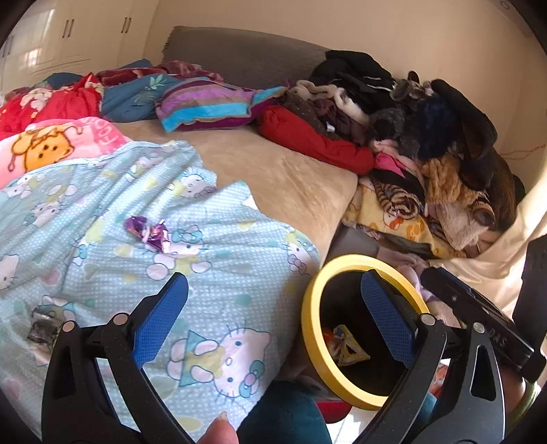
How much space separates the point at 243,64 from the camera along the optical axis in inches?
49.96

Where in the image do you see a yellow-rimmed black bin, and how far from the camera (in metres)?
(308, 326), 0.227 metres

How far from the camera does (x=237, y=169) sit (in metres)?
0.532

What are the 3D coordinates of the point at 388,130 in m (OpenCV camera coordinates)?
(0.471, -0.370, 0.720)

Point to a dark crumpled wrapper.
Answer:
[42,326]

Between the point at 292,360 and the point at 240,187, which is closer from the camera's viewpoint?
the point at 292,360

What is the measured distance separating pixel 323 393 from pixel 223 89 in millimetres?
954

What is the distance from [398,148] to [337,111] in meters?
0.314

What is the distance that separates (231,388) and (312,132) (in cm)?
82.2

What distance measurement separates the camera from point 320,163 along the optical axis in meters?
0.781

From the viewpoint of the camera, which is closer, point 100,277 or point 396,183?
point 100,277

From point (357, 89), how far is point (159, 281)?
1.005 m

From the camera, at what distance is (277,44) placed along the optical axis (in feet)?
3.778

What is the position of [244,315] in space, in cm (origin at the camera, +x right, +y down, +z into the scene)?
(-3.6, 11.6, 24.5)

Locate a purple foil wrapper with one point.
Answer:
[151,232]

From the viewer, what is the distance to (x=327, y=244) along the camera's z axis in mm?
504

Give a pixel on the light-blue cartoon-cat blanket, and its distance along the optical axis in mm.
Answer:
(220, 260), 298 mm

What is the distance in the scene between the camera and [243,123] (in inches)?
30.75

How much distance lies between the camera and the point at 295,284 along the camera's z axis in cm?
31.4

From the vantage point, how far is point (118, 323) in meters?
0.058

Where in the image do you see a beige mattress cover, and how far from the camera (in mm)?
(272,177), 557 mm

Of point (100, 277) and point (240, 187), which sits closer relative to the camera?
point (100, 277)
